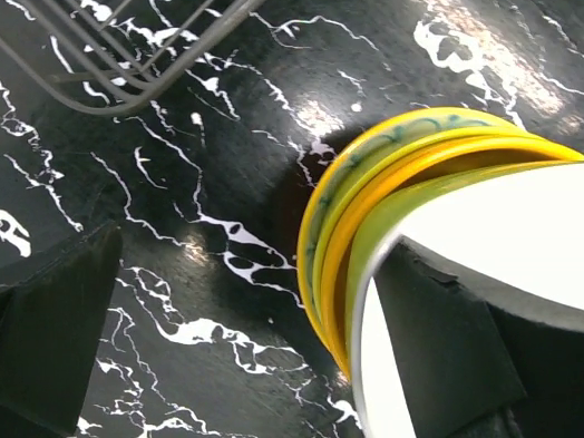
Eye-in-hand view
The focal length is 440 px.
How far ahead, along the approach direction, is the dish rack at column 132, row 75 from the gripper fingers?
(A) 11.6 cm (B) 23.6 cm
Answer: (A)
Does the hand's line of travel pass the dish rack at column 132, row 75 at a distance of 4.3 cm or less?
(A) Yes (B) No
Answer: (B)
